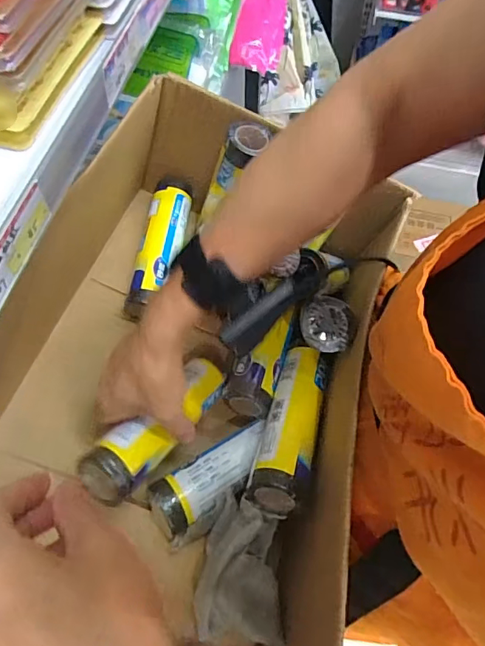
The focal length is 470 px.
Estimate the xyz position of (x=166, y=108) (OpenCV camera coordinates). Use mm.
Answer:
(-80, -229, 471)

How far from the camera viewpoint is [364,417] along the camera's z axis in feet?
1.255

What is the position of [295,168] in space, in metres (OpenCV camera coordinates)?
(0.032, -0.095, 0.274)

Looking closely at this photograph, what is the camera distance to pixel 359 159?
0.270 meters

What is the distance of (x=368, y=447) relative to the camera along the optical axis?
1.224 feet

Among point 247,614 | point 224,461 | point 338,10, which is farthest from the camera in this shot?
point 338,10

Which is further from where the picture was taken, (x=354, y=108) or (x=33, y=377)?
(x=33, y=377)

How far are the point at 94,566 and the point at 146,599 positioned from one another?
23 millimetres

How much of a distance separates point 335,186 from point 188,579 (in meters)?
0.363

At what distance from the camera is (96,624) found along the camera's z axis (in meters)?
0.172

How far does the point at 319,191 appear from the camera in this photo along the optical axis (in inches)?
11.05

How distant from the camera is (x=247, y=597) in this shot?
1.350 ft

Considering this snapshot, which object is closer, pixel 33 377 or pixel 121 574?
pixel 121 574

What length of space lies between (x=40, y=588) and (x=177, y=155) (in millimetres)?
458

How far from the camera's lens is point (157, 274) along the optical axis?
0.504 metres

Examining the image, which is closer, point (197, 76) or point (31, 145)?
point (31, 145)

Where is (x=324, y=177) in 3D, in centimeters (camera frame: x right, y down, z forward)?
(5.0, -8.9, 27.6)

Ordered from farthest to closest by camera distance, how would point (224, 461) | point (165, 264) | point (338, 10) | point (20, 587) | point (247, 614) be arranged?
point (338, 10) > point (165, 264) > point (224, 461) > point (247, 614) > point (20, 587)

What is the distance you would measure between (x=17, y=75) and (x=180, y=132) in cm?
24.7

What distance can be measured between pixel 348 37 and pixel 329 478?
1.324m

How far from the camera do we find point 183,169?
1.794ft

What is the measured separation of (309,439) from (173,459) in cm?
14.7

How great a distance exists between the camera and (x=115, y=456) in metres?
0.383
